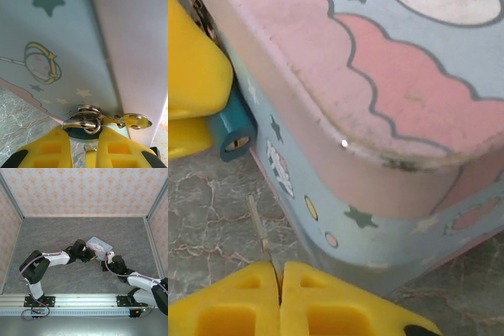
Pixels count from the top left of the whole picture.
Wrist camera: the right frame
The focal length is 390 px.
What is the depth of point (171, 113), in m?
0.10
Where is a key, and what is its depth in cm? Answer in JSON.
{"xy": [253, 209], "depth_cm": 17.8}
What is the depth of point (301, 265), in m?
0.09
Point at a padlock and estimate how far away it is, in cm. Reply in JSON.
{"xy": [226, 132], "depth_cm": 10.5}
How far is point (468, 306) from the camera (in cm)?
13.3
